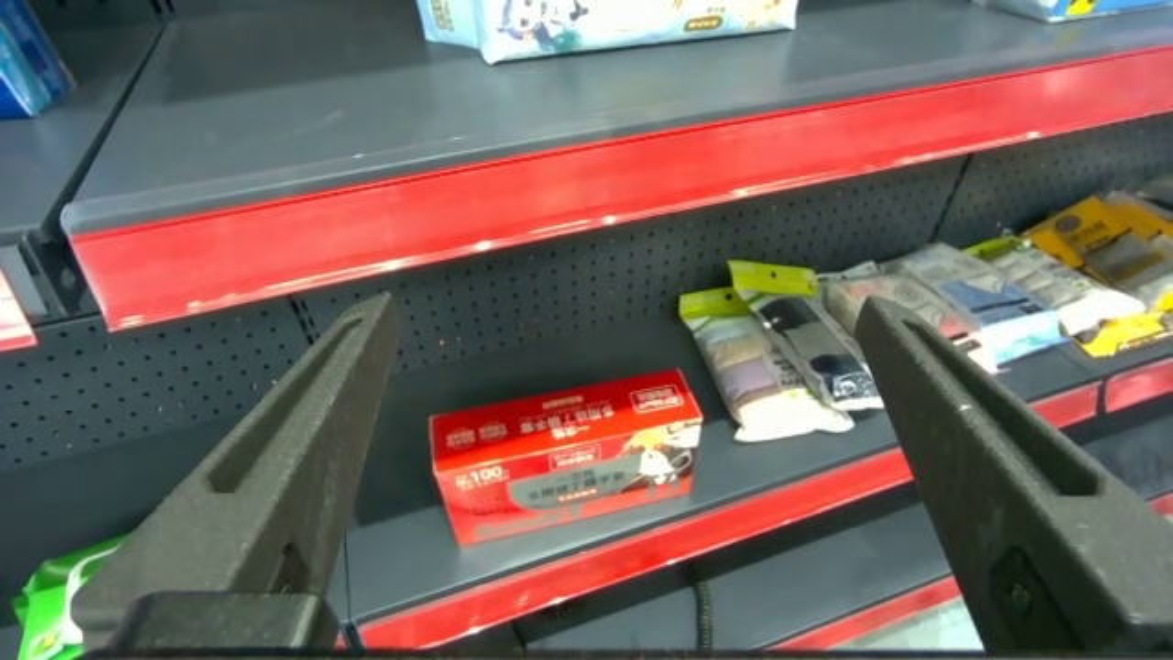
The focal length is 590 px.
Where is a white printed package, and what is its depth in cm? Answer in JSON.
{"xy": [515, 28], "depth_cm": 33.8}
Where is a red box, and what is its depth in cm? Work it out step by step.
Pixel: (552, 459)
Edge pixels: (438, 482), (698, 430)
Size in pixels = √((698 − 438)² + (482 − 430)²) = 265 px
Physical size ≈ 22.8 cm
Depth = focal length × physical size / size in pixels = 590 × 22.8 / 265 = 50.8 cm
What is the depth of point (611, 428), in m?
0.510
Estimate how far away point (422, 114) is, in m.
0.299
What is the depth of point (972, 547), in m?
0.088
